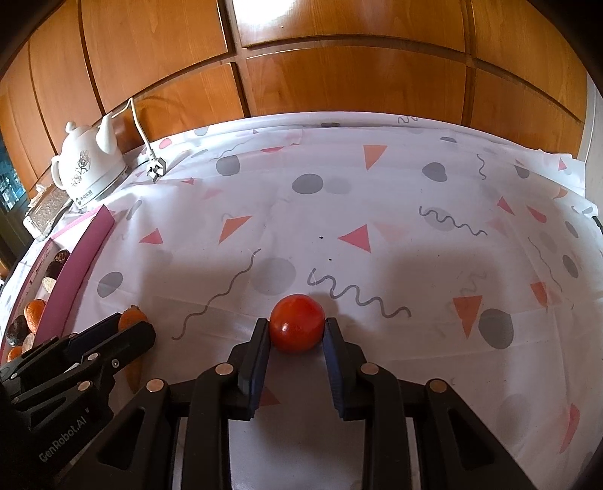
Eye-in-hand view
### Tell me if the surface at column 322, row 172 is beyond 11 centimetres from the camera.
Yes

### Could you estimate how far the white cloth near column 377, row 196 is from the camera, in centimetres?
19.7

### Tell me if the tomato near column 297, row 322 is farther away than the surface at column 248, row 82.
No

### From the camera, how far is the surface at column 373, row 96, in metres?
0.282

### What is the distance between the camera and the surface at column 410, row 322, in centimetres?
11.7

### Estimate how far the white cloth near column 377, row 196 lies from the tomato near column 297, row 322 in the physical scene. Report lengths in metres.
0.146

